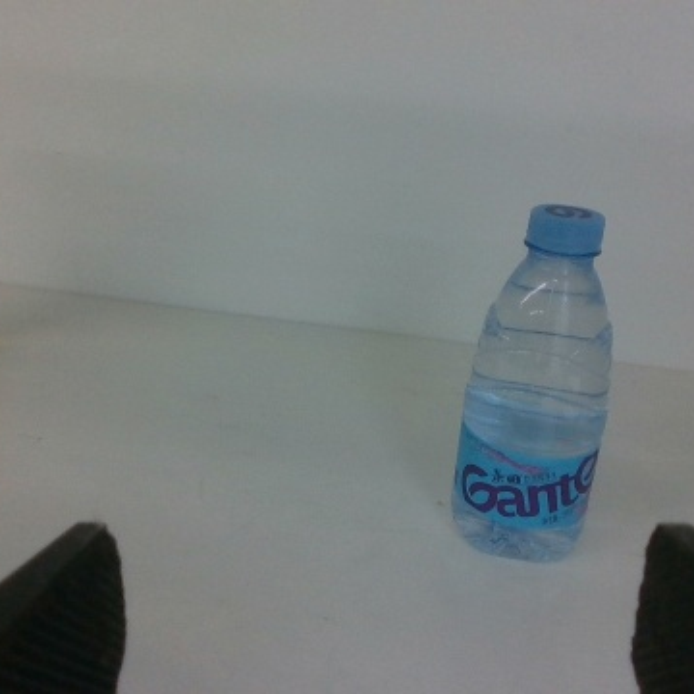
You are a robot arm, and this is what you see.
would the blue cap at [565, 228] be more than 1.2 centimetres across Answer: yes
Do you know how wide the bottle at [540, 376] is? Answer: 5.8 centimetres
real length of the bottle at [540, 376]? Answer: 16.4 centimetres
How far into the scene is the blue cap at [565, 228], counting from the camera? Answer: 35.1 centimetres
